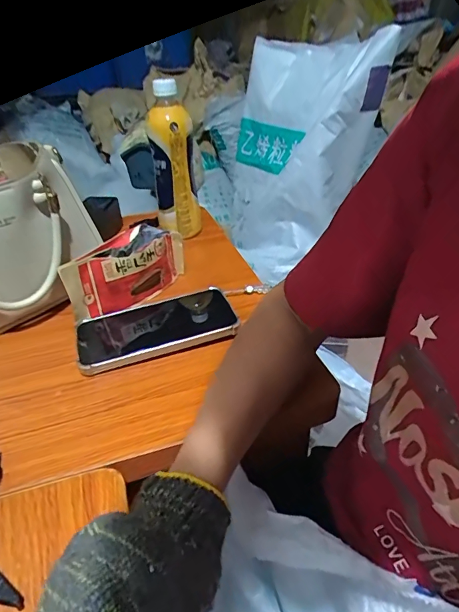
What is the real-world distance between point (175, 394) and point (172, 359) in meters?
0.046

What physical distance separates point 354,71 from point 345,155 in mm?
168

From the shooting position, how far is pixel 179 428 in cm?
35.9

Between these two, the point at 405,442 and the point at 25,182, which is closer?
the point at 405,442

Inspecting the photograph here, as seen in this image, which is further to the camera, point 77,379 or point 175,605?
point 77,379

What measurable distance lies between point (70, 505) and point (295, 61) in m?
1.061

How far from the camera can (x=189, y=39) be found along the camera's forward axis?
76.28 inches

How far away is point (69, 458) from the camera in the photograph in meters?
0.338

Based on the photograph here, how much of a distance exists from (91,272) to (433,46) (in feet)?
7.820

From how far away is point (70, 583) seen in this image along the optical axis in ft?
0.659

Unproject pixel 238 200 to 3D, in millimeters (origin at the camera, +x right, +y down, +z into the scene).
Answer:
(25, -296, 1185)

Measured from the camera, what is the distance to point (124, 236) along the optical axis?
49.0 cm

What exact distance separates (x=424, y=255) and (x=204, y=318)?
56.0 cm

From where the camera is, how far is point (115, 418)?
37.1 centimetres

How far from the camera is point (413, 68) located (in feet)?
6.967

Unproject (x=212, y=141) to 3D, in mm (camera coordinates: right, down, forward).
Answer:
(-70, -682, 1746)

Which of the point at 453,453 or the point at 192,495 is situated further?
the point at 192,495

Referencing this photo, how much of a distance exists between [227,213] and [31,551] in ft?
5.195

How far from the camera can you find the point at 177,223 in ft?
2.065

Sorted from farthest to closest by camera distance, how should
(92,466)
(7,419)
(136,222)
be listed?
(136,222)
(7,419)
(92,466)

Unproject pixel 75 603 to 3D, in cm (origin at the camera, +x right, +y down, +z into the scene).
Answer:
(-7.0, 13.5, 19.2)

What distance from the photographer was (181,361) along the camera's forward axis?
0.430m

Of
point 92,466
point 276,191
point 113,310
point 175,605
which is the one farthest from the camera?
point 276,191
